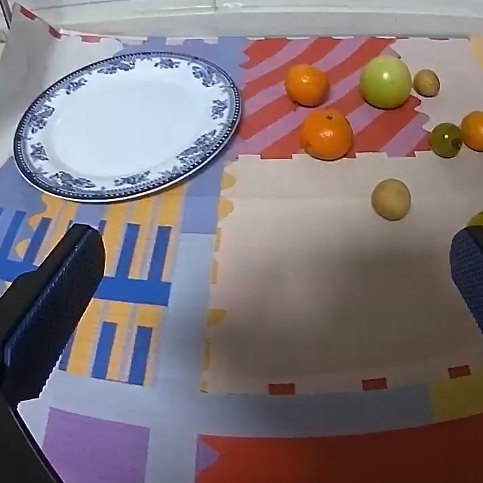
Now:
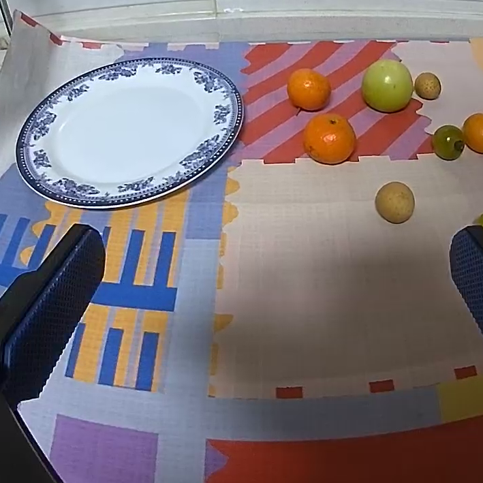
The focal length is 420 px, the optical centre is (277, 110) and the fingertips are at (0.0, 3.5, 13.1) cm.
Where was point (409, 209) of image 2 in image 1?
[406, 206]
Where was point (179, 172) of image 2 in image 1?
[176, 167]
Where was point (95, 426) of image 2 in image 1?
[86, 419]
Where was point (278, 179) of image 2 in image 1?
[275, 174]
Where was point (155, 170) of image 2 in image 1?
[152, 164]
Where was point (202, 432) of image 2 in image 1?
[194, 427]
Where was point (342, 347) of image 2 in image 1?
[335, 344]
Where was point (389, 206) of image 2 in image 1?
[385, 203]
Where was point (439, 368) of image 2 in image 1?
[433, 366]
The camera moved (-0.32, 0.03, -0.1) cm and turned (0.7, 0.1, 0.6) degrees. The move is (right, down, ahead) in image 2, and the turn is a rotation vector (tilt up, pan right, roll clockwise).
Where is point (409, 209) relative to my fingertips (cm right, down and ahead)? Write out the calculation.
Same point in image 1: (406, 206)
Lens distortion: small
With the camera's turn undone = (406, 206) rotated by (-0.7, -0.1, -0.6) degrees = (407, 210)
Parallax in x = 407 - 409 = -2 px, too small to triangulate
Depth by eye ~ 27.8 cm
Right of the camera ~ 9.3 cm
Down from the camera ~ 7.0 cm
Offset = (right, down, depth) - fingertips = (9.3, 7.0, 27.8) - (0.0, 3.5, 13.1) = (9.3, 3.5, 14.7) cm
Between the fingers? no
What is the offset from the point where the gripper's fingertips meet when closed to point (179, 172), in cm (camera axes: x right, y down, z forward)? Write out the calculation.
Same point in image 1: (176, 167)
Lens distortion: small
With the camera's turn undone = (176, 167) rotated by (-0.7, -0.1, -0.6) degrees = (176, 173)
Parallax in x = 176 - 179 = -3 px, too small to triangulate
Depth by eye ~ 31.6 cm
Right of the camera ~ -7.5 cm
Down from the camera ~ 4.8 cm
Offset = (right, down, depth) - fingertips = (-7.5, 4.8, 31.6) - (0.0, 3.5, 13.1) = (-7.5, 1.3, 18.5) cm
Between the fingers? no
